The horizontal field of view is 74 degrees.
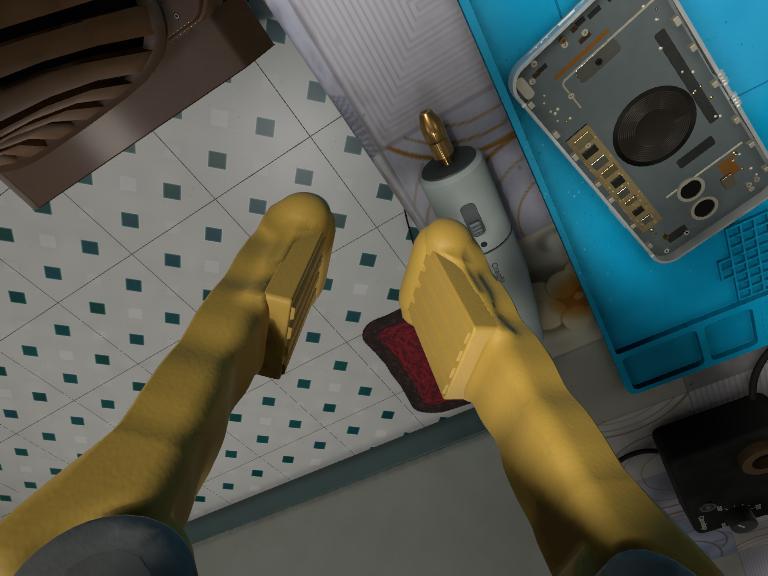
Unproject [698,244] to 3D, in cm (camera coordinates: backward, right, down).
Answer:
(-30.1, 18.5, -2.6)

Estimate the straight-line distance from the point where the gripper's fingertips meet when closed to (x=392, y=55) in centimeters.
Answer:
14.7

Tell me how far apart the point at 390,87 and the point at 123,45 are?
1.955 ft

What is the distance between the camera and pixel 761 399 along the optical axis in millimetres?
386

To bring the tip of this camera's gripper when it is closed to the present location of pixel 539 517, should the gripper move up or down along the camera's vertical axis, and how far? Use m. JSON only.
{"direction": "down", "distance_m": 0.047}

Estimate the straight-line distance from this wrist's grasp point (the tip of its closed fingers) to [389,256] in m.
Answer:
1.029

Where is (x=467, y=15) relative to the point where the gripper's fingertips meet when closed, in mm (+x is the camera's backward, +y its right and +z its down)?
(-91, 41, -112)

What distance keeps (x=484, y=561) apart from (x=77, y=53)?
122.1 centimetres

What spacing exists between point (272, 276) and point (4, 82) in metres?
0.613

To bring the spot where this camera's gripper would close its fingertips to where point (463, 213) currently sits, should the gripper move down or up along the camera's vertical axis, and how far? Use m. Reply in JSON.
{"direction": "up", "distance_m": 0.028}

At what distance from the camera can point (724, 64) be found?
248 millimetres

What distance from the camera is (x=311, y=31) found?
23.4 cm

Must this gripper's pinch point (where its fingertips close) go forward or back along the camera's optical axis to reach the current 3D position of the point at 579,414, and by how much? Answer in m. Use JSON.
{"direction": "back", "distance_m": 0.046}

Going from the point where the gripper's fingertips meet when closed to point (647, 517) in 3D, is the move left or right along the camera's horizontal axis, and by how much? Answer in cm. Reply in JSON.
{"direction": "right", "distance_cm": 4.3}

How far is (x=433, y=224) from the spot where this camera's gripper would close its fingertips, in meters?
0.020

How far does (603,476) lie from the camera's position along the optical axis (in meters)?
0.080

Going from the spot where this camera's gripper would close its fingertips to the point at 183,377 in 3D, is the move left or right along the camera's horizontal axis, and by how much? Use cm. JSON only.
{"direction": "left", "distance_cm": 2.6}

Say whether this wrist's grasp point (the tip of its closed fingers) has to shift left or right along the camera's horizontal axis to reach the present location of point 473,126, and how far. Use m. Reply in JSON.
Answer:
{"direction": "right", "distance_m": 0.050}

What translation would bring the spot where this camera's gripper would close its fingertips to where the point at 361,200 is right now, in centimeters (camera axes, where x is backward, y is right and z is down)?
(-94.1, -4.3, -17.6)

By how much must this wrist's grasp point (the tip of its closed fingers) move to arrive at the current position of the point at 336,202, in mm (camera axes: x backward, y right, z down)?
(-941, -96, -172)
